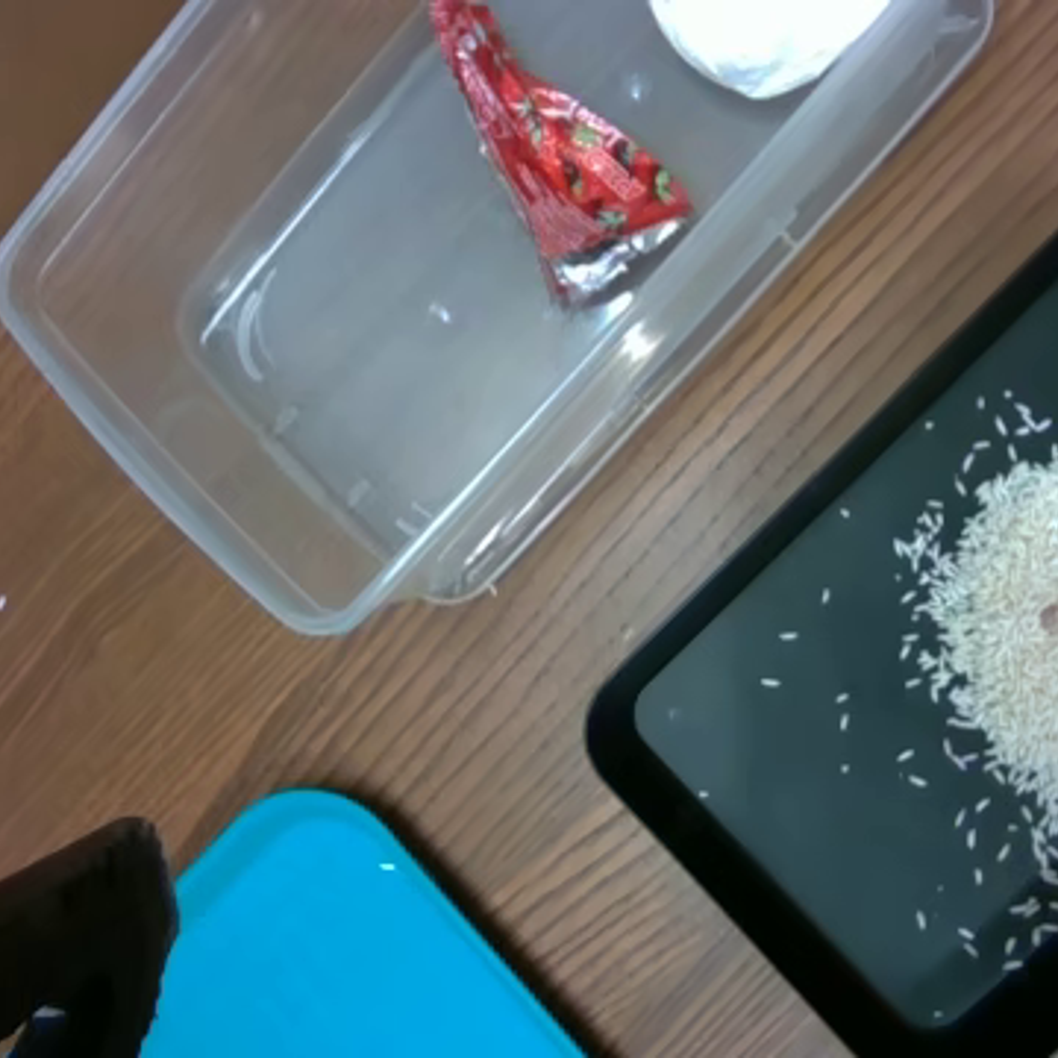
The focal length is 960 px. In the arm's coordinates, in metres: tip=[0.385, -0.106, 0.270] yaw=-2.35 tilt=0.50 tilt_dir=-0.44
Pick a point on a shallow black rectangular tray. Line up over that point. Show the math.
Shallow black rectangular tray: pixel (718, 765)
Going straight down, the gripper lands at: (753, 644)
Offset right in the picture ≈ -0.014 m
Offset up in the picture ≈ -0.047 m
Picture right, in the arm's axes = (cos(yaw), sin(yaw)) = (cos(-2.35), sin(-2.35)) = (-0.703, -0.711)
Picture up, in the arm's axes = (-sin(yaw), cos(yaw)) = (0.711, -0.703)
Move = offset right × picture right + offset up × picture up = -0.014 × (-0.703, -0.711) + (-0.047) × (0.711, -0.703) = (-0.024, 0.043) m
New position = tip + move = (0.385, -0.106) + (-0.024, 0.043) = (0.361, -0.063) m
Distance to move = √((-0.024)² + 0.043²) = 0.049 m
Lined up to begin with (within 0.02 m)? 0.049 ≥ 0.02, so no
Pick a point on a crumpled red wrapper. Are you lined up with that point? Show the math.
Crumpled red wrapper: pixel (556, 177)
Going straight down, the gripper lands at: (753, 644)
Offset right in the picture ≈ -0.074 m
Offset up in the picture ≈ 0.179 m
Picture right, in the arm's axes = (cos(yaw), sin(yaw)) = (cos(-2.35), sin(-2.35)) = (-0.703, -0.711)
Picture up, in the arm's axes = (-sin(yaw), cos(yaw)) = (0.711, -0.703)
Move = offset right × picture right + offset up × picture up = -0.074 × (-0.703, -0.711) + 0.179 × (0.711, -0.703) = (0.179, -0.073) m
New position = tip + move = (0.385, -0.106) + (0.179, -0.073) = (0.564, -0.179) m
Distance to move = √(0.179² + (-0.073)²) = 0.193 m
Lined up (within 0.02 m)? 0.193 ≥ 0.02, so no
